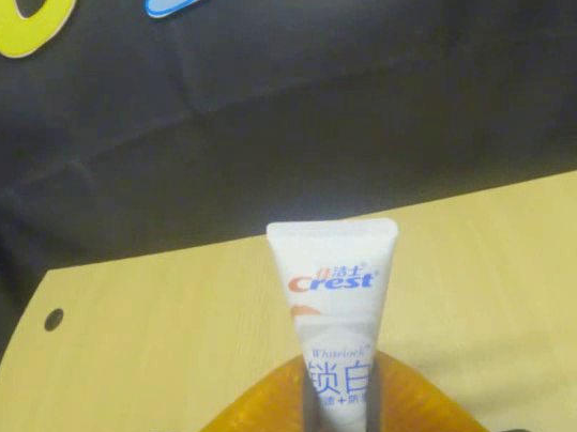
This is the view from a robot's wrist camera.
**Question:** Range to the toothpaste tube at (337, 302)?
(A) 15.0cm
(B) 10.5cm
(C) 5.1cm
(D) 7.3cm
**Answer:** B

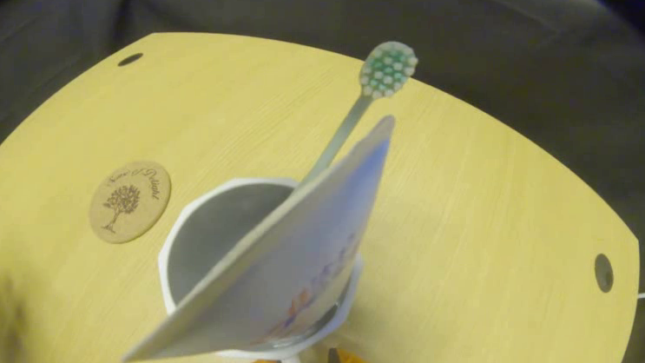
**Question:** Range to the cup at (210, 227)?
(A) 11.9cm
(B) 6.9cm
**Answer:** A

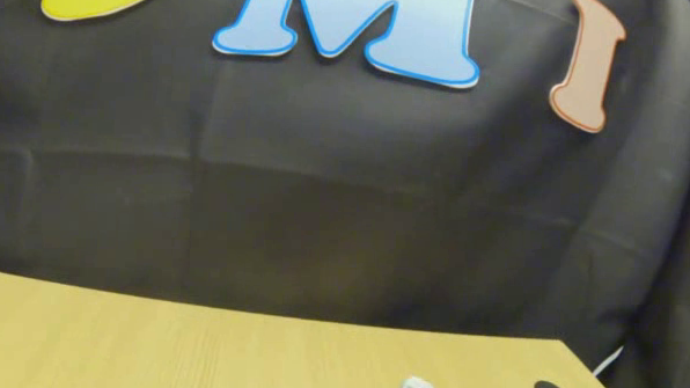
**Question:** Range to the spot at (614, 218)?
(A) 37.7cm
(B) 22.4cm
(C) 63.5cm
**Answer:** C

